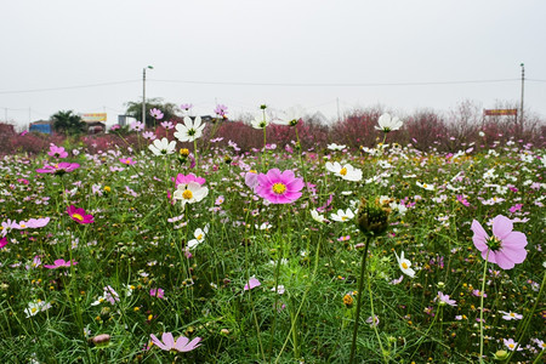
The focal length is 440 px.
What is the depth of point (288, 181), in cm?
50.1
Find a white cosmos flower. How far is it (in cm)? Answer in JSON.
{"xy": [345, 171], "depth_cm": 80.4}
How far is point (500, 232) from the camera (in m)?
0.423
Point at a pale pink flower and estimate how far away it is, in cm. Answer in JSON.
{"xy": [500, 243], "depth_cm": 42.7}
